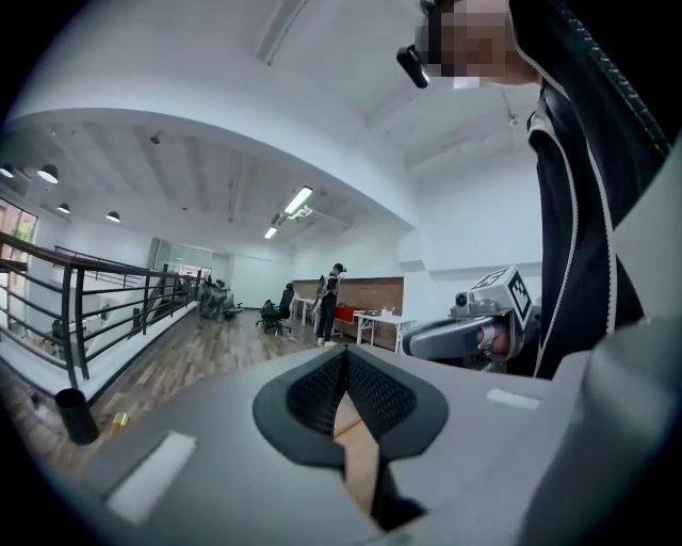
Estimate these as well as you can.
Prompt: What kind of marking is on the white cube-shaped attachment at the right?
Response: It has a black-and-white square pattern, like a printed fiducial marker.

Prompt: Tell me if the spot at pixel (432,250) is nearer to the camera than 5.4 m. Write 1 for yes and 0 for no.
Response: 1

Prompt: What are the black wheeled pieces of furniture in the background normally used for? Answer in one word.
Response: Sitting

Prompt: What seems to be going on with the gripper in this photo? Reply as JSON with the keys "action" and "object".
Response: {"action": "holding between the jaws", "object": "flat light-brown piece"}

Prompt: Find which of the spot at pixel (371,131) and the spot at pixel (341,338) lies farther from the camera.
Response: spot at pixel (341,338)

